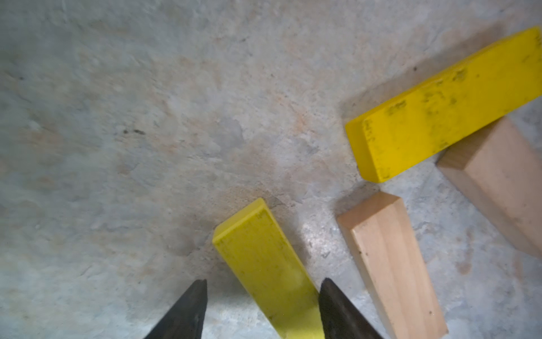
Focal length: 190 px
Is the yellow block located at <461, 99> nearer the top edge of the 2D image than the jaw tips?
yes
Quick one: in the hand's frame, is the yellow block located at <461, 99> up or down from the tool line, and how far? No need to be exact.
up: 8 cm
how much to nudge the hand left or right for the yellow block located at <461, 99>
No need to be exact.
right: 9 cm
